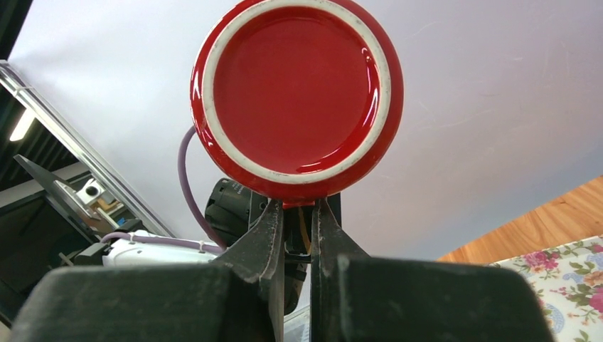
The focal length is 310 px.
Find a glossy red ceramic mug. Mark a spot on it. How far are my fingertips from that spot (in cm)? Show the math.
Where the fingertips would meet: at (286, 206), depth ≈ 14.9 cm
Glossy red ceramic mug: at (296, 80), depth ≈ 12.3 cm
Ahead = object depth − fingertip depth = 12.3 − 14.9 = -2.6 cm
Right of the fingertips ≈ 0.5 cm
Down from the fingertips ≈ -5.4 cm
Distance = √(ahead² + right² + down²) = √((-2.6)² + 0.5² + (-5.4)²) = 6.0 cm
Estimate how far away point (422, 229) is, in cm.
62.5
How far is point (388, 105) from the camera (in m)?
0.12
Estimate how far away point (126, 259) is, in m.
0.36
